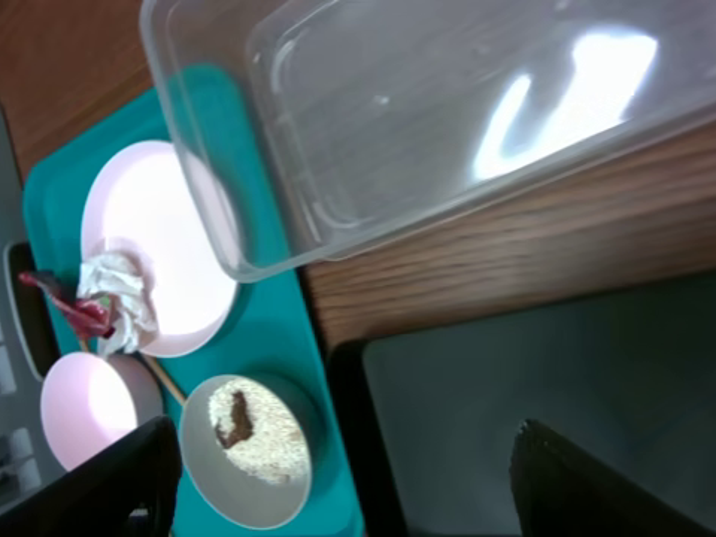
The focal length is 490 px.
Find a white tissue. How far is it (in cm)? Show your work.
Pixel: (111, 276)
Opposite edges: (97, 255), (135, 351)
Span in pixels = √((135 - 97)² + (351 - 255)²) = 103 px
True span ≈ 9.4 cm
Distance = focal length · true span / span in pixels = 490 · 9.4 / 103 = 44.7 cm
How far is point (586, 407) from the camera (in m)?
0.292
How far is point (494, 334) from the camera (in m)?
0.313
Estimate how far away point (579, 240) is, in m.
0.289
